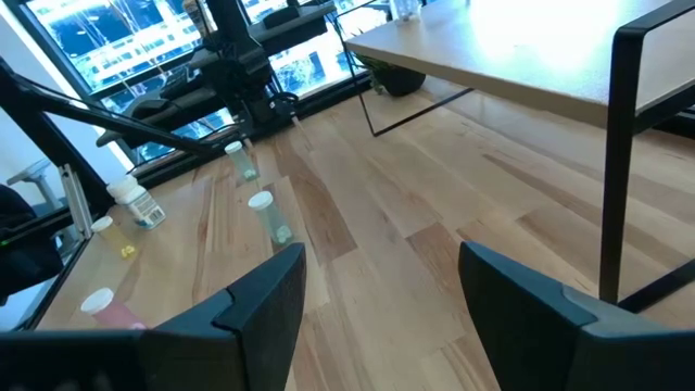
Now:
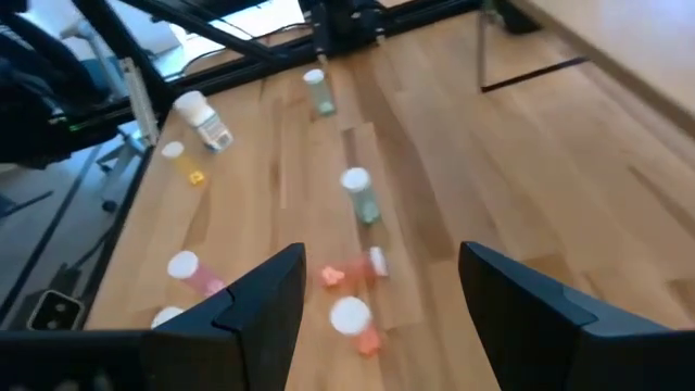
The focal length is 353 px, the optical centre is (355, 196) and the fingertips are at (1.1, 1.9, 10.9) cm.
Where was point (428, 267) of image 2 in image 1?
[332, 261]
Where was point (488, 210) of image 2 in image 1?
[381, 209]
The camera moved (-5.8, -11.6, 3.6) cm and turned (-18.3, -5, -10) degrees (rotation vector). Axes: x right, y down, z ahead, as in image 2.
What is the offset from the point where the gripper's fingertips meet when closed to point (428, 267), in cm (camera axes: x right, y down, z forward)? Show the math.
Match in image 1: (332, 261)
Lens distortion: small
Corrected for the turn = (332, 261) rotated by (18.3, 5, 10) degrees = (362, 145)
Shift in y = 145 - 267 = -122 px
Pixels from centre = 145 - 196 = -51 px
Depth = (focal length × move down - pixels from centre × move ahead) / shift = (353 × (-11.6) - (-51) × 3.6) / (-122) = (-4094.8 - (-183.6)) / (-122) = -3911.2 / (-122) = 32.1 cm
Right of the camera = (x - centre x) × depth / focal length = (428 - 355) × 32.1 / 353 = 6.6 cm
Down from the camera = (y - centre y) × depth / focal length = (267 - 196) × 32.1 / 353 = 6.5 cm
From the fingertips = (right, down, depth) - fingertips = (6.6, 6.5, 32.1) - (1.1, 1.9, 10.9) = (5.5, 4.6, 21.2) cm
Would the fingertips close on that exact spot? no
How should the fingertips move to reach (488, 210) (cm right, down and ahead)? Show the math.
Match in image 1: (381, 209)
Lens distortion: small
Corrected for the turn = (381, 209) rotated by (18.3, 5, 10) degrees = (421, 101)
Shift in y = 101 - 210 = -109 px
Pixels from centre = 101 - 196 = -95 px
Depth = (focal length × move down - pixels from centre × move ahead) / shift = (353 × (-11.6) - (-95) × 3.6) / (-109) = (-4094.8 - (-342)) / (-109) = -3752.8 / (-109) = 34.4 cm
Right of the camera = (x - centre x) × depth / focal length = (488 - 355) × 34.4 / 353 = 13.0 cm
Down from the camera = (y - centre y) × depth / focal length = (210 - 196) × 34.4 / 353 = 1.4 cm
From the fingertips = (right, down, depth) - fingertips = (13.0, 1.4, 34.4) - (1.1, 1.9, 10.9) = (11.9, -0.5, 23.5) cm
Would the fingertips close on that exact spot? no
